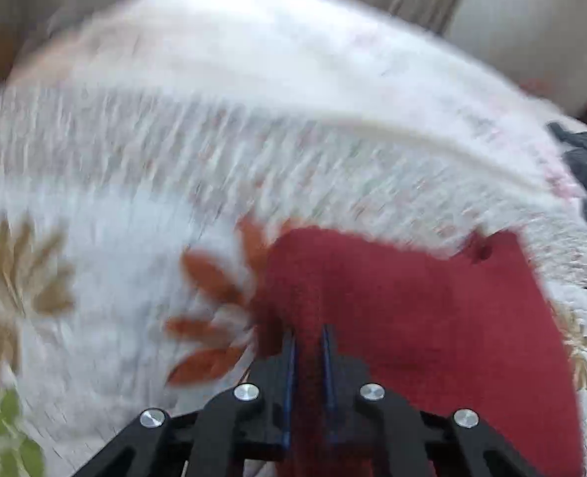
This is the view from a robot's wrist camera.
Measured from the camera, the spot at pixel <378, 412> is 2.5 inches away.
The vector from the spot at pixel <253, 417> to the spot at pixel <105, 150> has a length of 10.1 inches.
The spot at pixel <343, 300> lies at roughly 5.3 inches from the camera.
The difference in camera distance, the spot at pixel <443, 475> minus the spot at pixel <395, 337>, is -3.5 inches.
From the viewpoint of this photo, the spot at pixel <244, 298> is 7.4 inches away.
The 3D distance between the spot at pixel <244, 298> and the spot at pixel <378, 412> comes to 5.3 inches.
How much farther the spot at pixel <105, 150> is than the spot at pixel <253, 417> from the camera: 6.3 inches.
